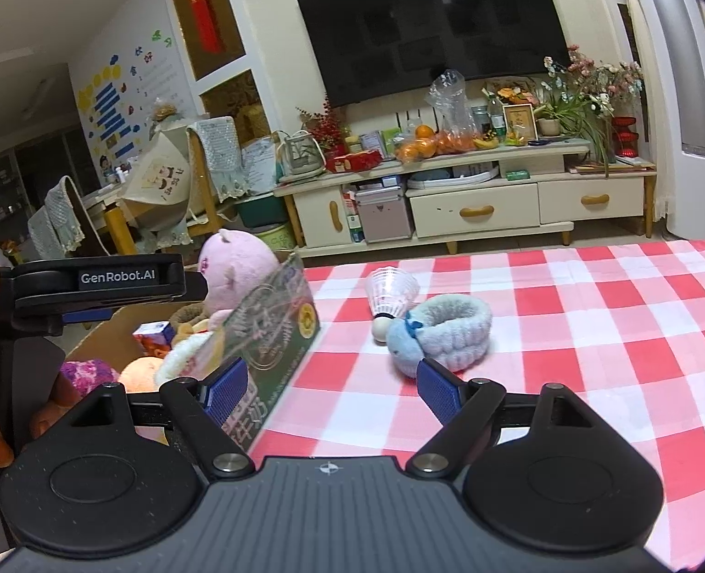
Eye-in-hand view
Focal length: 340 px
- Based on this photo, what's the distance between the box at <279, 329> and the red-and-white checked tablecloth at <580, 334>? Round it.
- The straight-line distance between the box at <279, 329> and the red-and-white checked tablecloth at <580, 334> is 0.28 m.
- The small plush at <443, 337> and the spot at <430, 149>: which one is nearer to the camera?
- Of the small plush at <443, 337> and the spot at <430, 149>, the lower depth value goes to the small plush at <443, 337>.
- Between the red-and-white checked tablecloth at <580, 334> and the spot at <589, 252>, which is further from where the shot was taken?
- Of the pair the spot at <589, 252> and the red-and-white checked tablecloth at <580, 334>, the one farther out is the spot at <589, 252>.
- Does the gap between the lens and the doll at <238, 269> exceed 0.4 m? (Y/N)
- N
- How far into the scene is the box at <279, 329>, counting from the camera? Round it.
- The box at <279, 329> lies at roughly 0.30 m from the camera.
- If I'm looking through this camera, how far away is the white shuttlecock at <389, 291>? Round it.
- Along the camera's viewing axis, the white shuttlecock at <389, 291> is 0.36 m out.
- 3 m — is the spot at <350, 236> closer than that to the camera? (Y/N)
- Y
